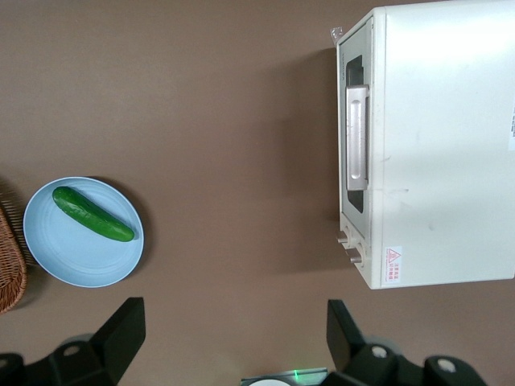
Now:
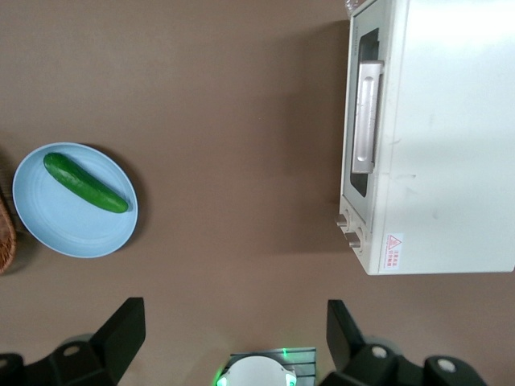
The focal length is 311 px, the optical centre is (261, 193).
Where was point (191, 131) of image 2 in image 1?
[193, 159]
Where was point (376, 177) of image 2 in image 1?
[371, 193]
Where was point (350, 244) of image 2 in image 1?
[351, 260]
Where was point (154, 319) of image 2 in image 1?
[164, 346]
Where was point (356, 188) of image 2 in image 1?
[354, 205]
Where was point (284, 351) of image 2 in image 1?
[295, 372]
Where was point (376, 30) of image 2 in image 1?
[360, 56]
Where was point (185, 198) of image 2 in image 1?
[189, 223]
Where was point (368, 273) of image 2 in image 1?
[371, 287]
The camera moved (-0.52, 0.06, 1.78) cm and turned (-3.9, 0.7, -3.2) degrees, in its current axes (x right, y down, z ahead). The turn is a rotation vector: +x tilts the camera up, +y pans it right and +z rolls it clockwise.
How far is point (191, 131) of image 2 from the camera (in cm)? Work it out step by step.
Same point in image 1: (193, 159)
Lens distortion: small
Corrected for the turn = (193, 159) rotated by (3.9, -0.7, 3.2) degrees = (191, 133)
Shift in y = 133 - 131 = 2 px, too small to triangulate
Depth by eye ~ 55.9 cm
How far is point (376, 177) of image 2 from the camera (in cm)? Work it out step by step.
Same point in image 1: (371, 193)
Lens distortion: small
Corrected for the turn = (371, 193) rotated by (3.9, -0.7, 3.2) degrees = (367, 178)
Shift in x = 367 - 376 = -9 px, too small to triangulate
Depth by eye ~ 38.2 cm
